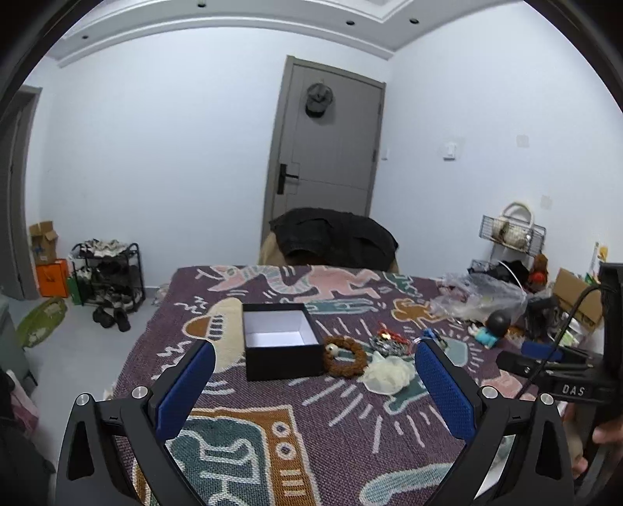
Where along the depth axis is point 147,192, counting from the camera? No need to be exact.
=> about 5 ft
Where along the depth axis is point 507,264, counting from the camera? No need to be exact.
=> about 2 ft
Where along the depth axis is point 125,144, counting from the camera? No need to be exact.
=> about 4 ft
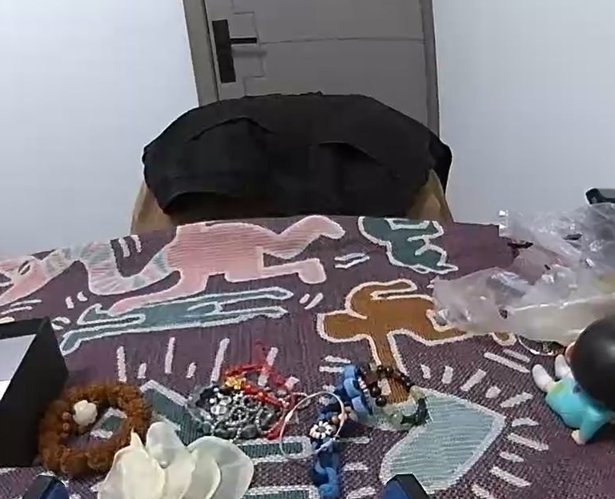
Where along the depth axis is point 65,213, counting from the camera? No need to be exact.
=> about 6 ft
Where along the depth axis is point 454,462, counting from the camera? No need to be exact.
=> about 1 ft
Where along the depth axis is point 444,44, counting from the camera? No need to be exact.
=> about 5 ft
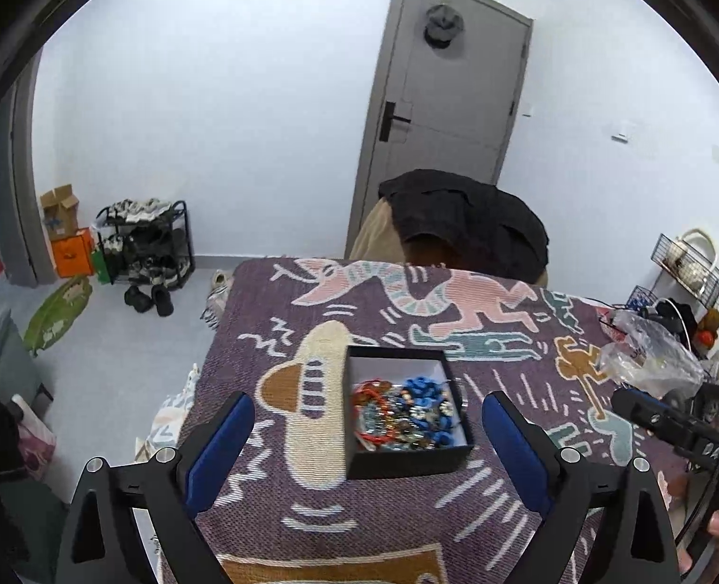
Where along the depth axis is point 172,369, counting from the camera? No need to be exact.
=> about 4 ft
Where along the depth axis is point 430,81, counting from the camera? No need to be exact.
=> about 4 ft
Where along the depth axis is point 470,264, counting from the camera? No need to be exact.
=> about 2 ft
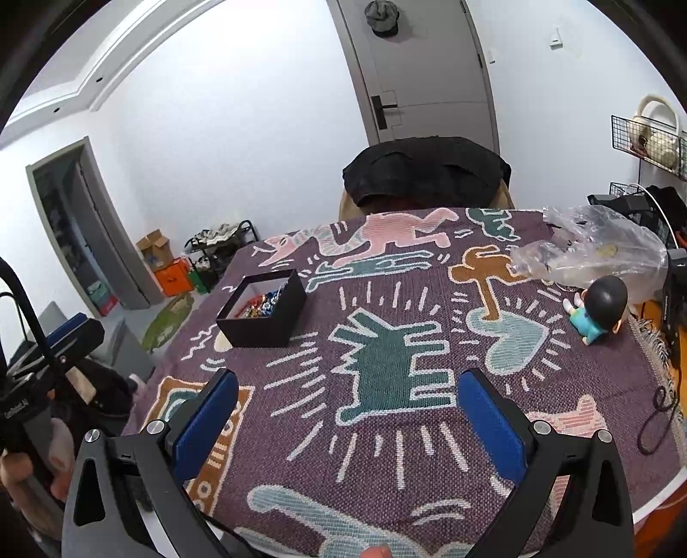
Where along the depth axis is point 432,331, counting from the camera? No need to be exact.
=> about 1 ft
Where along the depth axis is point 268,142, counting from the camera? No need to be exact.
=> about 5 ft
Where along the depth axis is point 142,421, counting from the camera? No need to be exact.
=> about 1 ft
